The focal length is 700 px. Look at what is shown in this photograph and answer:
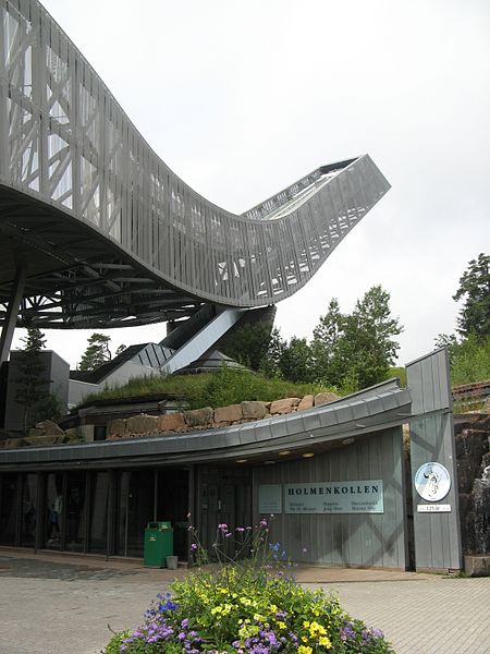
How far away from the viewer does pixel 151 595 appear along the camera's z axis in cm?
1298

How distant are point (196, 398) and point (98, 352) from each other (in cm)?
5232

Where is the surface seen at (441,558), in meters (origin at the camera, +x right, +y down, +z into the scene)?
(4.17, 4.91, 14.94)

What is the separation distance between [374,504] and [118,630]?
837 centimetres

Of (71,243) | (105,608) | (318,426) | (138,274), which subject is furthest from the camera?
(138,274)

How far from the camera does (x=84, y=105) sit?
3147 cm

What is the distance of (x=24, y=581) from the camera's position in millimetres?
15367

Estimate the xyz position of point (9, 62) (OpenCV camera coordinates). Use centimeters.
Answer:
(-865, -968, 2581)

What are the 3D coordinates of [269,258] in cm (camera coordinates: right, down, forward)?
(201, -560, 5788)

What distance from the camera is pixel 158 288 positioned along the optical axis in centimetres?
4647

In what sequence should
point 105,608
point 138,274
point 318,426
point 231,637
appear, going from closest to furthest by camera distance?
point 231,637
point 105,608
point 318,426
point 138,274

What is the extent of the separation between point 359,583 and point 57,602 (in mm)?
5868

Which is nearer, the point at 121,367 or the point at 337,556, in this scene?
the point at 337,556

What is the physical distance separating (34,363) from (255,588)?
32.7m

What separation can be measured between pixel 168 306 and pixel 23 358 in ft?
57.9

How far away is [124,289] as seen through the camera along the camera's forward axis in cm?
4666

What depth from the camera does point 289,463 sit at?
734 inches

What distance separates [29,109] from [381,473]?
19.4 m

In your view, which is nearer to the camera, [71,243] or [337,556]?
[337,556]

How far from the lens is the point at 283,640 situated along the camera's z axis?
17.7 ft

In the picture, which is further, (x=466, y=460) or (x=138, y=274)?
(x=138, y=274)

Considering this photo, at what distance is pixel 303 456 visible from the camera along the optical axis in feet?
59.4

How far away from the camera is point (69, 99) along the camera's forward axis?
1183 inches
